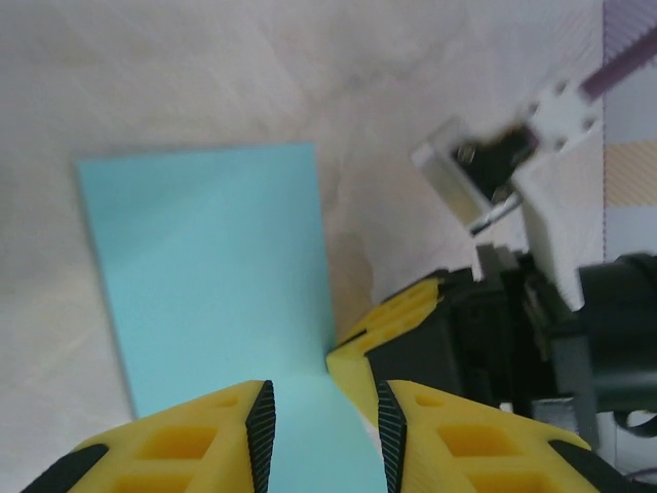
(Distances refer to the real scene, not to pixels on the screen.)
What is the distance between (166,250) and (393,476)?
10.0 cm

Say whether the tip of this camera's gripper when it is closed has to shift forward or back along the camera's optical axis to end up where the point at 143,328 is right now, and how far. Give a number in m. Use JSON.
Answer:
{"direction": "forward", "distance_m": 0.043}

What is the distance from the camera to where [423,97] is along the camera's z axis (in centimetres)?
23.2

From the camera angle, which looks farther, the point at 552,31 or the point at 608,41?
the point at 608,41

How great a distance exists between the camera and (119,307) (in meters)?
0.13

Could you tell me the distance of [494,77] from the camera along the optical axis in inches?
11.37

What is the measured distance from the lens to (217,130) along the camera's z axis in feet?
0.48

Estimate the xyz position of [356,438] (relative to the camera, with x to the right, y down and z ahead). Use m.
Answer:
(0.018, 0.103, 0.217)

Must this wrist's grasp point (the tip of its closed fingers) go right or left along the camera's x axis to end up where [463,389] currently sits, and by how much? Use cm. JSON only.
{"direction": "right", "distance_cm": 5.2}

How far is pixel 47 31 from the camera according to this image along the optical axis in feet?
0.36

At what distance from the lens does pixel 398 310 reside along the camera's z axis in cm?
18.5

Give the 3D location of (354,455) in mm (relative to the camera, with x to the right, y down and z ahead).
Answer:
(17, 112, 217)

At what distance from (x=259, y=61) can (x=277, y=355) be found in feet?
0.40

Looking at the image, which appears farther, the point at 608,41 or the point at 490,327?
the point at 608,41

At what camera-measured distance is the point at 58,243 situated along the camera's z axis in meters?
0.12

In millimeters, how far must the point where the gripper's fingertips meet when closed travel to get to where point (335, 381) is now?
101

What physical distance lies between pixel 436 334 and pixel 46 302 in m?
0.13

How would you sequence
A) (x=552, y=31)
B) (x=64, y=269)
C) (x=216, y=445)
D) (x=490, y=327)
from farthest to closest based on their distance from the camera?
1. (x=552, y=31)
2. (x=490, y=327)
3. (x=64, y=269)
4. (x=216, y=445)

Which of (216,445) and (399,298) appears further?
(399,298)

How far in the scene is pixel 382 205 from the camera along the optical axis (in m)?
0.21

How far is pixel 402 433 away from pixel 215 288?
0.329ft

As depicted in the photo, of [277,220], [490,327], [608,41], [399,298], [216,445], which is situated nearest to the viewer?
[216,445]

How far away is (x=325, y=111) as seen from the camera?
0.18 metres

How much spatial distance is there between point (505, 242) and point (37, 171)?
31.2 cm

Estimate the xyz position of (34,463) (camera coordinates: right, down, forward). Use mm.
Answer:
(-85, 63, 117)

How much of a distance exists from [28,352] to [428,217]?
0.670 ft

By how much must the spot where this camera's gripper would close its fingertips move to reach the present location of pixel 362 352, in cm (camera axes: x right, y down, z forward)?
(1.6, 0.8, 7.3)
